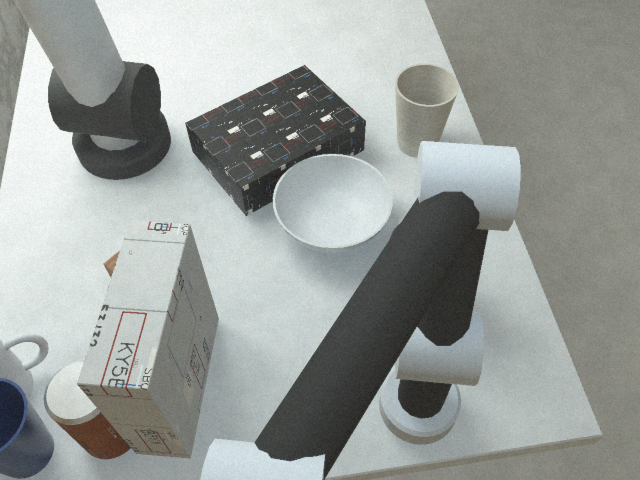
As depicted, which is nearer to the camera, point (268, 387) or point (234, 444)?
point (234, 444)

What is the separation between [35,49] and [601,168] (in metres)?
1.410

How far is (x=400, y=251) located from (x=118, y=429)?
36.0cm

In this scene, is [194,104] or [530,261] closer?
[530,261]

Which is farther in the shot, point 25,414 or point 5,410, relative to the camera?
point 5,410

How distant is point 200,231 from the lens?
2.854 ft

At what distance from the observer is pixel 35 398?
2.413 feet

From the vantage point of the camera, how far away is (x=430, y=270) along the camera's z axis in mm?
450

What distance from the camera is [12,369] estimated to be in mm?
695

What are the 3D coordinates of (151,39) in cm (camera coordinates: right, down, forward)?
(-29.6, -35.2, 111.0)

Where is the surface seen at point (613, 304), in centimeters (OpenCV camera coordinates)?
(68.6, 15.1, 147.6)

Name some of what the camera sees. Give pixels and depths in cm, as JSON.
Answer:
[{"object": "bowl", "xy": [332, 202], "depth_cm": 89.1}, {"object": "mug", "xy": [16, 366], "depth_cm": 70.6}]

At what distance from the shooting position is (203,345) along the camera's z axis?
71.8 centimetres

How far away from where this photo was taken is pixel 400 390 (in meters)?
0.671

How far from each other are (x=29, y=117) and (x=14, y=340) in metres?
0.456

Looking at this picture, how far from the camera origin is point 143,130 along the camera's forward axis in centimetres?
88.0

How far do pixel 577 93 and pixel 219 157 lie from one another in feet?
4.607

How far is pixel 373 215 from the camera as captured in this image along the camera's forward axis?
2.829 feet
